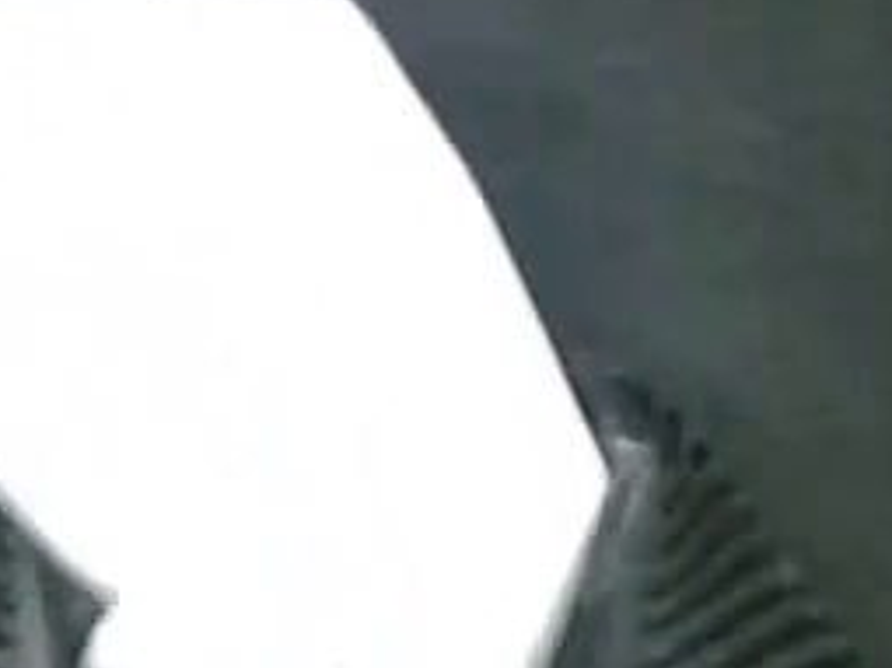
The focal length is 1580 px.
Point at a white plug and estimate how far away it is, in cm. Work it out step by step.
Location: (159, 239)
Opposite edges: (34, 531), (555, 356)
Apparent size = √((555 - 34)² + (531 - 356)²) = 550 px
Real size ≈ 3.6 cm
Distance from the camera = focal length · real size / apparent size = 1580 · 3.6 / 550 = 10.3 cm
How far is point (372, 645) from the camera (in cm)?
10.4
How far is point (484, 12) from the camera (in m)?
0.11
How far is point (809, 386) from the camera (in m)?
0.12
